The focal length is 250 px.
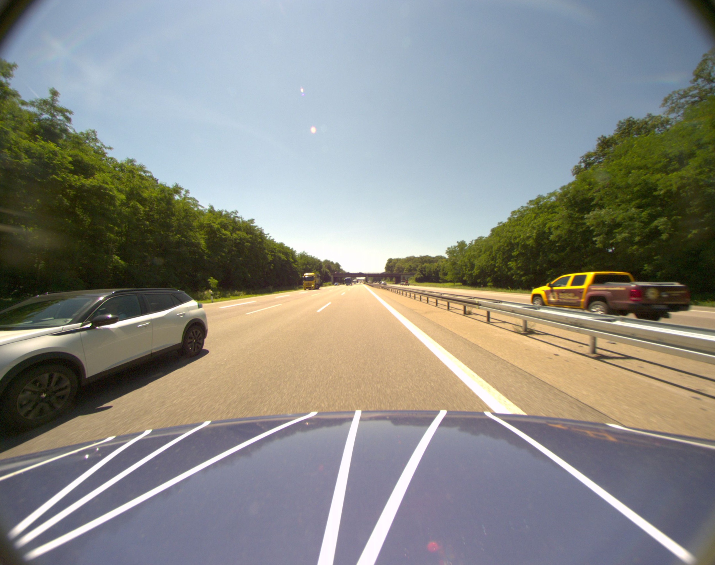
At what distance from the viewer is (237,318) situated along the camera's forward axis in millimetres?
12622

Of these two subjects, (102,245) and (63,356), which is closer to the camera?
(63,356)

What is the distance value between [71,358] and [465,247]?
247 ft

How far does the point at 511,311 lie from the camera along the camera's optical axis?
6.75 meters

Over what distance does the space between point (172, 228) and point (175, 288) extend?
6.75 meters

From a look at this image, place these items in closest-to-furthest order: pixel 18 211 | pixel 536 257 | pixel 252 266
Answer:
pixel 18 211, pixel 536 257, pixel 252 266

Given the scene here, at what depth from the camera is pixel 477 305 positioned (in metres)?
8.70

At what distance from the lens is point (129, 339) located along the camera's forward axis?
13.1 ft

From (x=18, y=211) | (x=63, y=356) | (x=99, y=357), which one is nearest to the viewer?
(x=63, y=356)

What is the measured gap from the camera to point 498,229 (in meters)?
45.7

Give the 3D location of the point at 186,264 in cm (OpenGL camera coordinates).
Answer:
(-2107, 252, -3059)

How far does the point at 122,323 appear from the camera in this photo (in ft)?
14.7

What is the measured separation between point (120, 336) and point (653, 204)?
4047 cm

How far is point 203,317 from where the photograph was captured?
596cm

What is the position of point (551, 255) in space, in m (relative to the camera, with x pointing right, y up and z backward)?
(25.97, 4.07, -33.84)

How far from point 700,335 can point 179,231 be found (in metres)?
37.9

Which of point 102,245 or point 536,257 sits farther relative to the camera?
point 536,257

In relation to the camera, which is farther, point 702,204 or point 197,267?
point 197,267

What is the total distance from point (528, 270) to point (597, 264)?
38.2ft

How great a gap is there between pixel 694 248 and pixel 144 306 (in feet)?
122

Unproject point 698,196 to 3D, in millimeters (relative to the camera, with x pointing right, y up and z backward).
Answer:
(25021, 6522, -18478)

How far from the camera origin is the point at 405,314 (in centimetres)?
1193

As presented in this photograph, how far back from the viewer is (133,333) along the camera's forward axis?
4.10 meters
